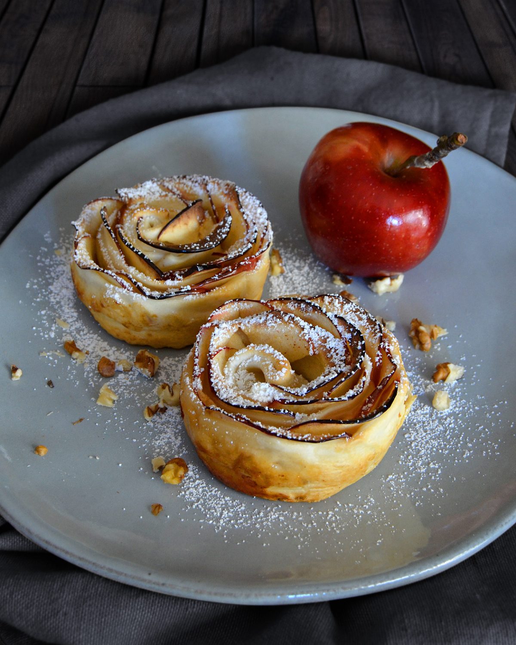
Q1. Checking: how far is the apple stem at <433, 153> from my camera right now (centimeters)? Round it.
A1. 42 cm.

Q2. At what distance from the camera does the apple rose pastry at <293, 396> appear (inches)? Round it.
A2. 14 in.

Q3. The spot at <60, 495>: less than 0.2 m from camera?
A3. Nope.

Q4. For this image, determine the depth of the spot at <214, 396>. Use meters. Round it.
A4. 0.36 m.

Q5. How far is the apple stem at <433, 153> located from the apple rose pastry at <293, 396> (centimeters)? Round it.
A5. 13 cm.

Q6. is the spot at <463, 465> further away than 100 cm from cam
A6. Nope.

